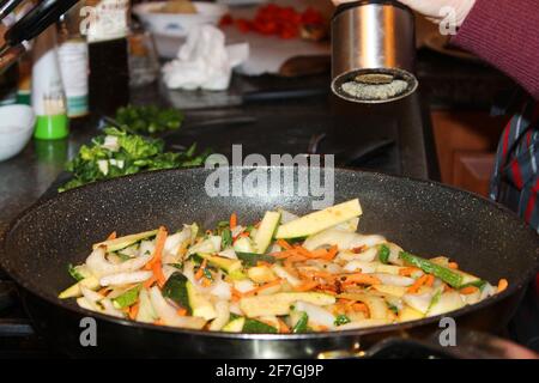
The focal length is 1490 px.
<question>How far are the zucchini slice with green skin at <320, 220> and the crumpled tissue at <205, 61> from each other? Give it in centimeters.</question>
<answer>That's roughly 67.9 cm.</answer>
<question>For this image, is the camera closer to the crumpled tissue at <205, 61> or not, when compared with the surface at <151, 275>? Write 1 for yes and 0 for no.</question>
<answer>0</answer>
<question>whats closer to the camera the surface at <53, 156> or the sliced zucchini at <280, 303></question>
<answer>Pretty sure it's the sliced zucchini at <280, 303>.</answer>
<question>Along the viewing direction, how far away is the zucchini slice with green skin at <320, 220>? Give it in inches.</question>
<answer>The depth is 40.0 in.</answer>
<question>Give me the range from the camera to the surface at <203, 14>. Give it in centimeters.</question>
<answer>188.2 cm.</answer>
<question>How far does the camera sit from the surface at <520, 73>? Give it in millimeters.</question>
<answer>It's 1057 mm away.</answer>
